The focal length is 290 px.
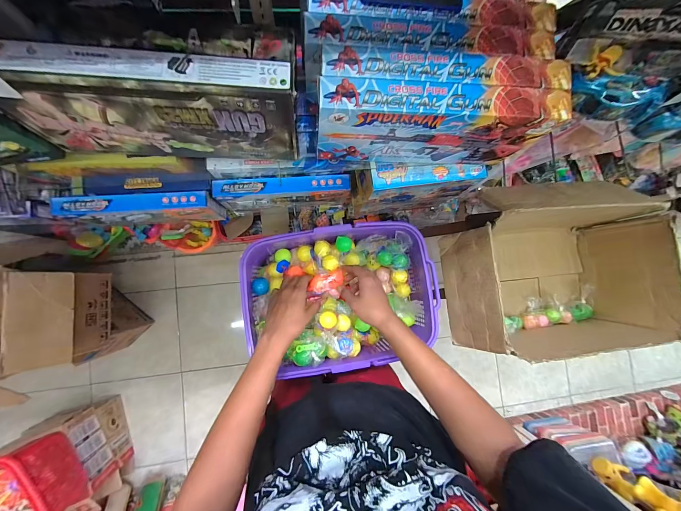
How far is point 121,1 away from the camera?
54.3cm

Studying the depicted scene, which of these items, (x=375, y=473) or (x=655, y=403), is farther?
(x=655, y=403)

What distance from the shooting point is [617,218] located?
2.408ft

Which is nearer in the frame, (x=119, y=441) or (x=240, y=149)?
(x=240, y=149)

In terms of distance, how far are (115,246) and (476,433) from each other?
4.705ft

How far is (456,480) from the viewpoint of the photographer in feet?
0.94

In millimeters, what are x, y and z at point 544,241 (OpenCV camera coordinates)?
(604, -40, 851)

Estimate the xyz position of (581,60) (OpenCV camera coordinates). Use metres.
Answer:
(0.411, -0.332, 0.490)

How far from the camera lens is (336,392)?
1.763 ft

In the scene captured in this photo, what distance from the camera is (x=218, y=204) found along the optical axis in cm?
79.2

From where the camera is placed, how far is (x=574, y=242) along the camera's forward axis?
0.85 meters

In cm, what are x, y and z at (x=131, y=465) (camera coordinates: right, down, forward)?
(-92.0, 92.6, 126.5)

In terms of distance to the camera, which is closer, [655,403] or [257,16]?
[257,16]

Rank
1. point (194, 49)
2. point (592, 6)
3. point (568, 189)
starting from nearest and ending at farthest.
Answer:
point (592, 6) → point (194, 49) → point (568, 189)

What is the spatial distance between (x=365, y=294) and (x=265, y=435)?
12.14 inches

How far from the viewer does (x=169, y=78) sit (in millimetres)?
392

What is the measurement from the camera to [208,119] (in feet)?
1.50

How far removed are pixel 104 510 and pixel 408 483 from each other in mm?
1477

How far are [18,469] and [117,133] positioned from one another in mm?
1041

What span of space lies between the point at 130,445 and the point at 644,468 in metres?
2.29

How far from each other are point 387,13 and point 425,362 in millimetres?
556

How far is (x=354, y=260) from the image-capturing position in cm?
66.5

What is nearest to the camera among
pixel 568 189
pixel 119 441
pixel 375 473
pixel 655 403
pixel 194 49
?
pixel 375 473
